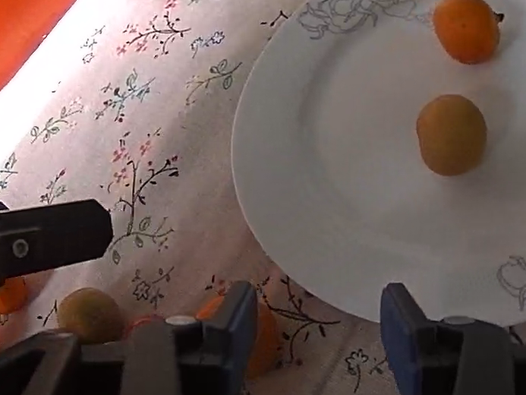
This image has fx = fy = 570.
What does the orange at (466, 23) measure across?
Just about 32 mm.
